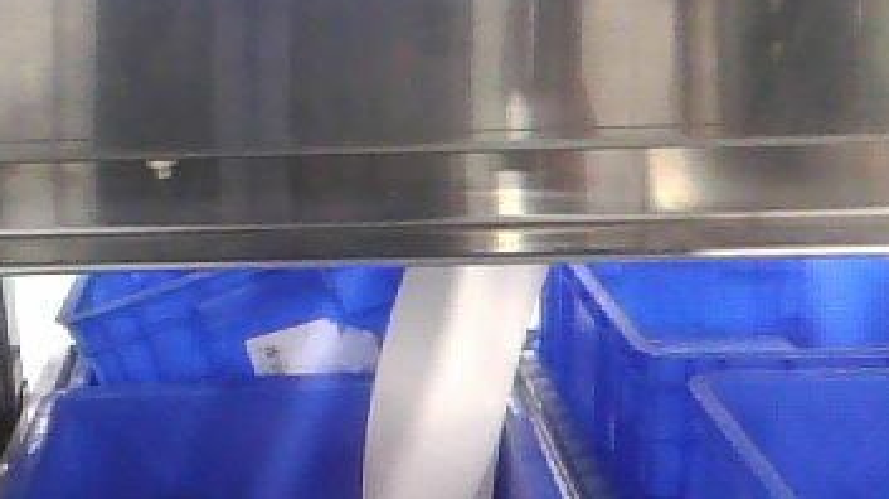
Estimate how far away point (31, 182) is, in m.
0.35
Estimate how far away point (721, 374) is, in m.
0.97
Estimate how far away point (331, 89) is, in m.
0.31
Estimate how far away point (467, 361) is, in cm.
89.0
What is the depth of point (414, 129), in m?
0.32
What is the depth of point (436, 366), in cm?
90.0
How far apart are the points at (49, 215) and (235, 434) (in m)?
0.61
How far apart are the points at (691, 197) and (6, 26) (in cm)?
19.5
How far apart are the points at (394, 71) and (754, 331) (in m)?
1.22
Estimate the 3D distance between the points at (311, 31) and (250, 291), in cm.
63.8
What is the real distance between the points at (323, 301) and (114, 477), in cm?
20.7
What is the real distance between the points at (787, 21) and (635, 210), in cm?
6.8
